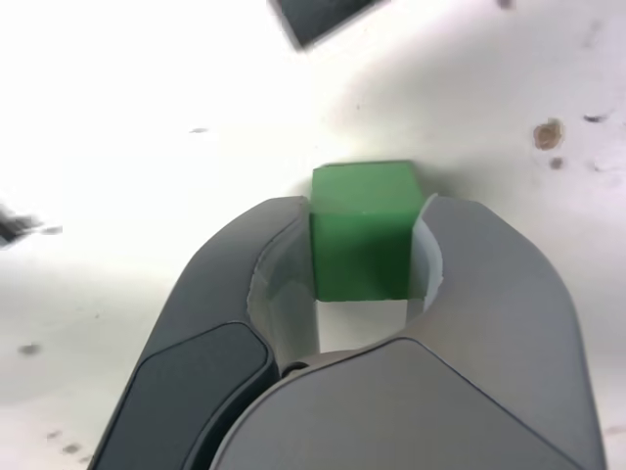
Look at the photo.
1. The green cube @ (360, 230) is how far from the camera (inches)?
Estimated at 5 in.
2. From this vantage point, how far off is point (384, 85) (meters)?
0.15 m.
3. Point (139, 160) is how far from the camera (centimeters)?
Somewhere near 17 cm.
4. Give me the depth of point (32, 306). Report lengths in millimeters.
I'd say 228 mm.
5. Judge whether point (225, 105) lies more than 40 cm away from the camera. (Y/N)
N
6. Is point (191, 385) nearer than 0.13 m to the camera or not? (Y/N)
Y
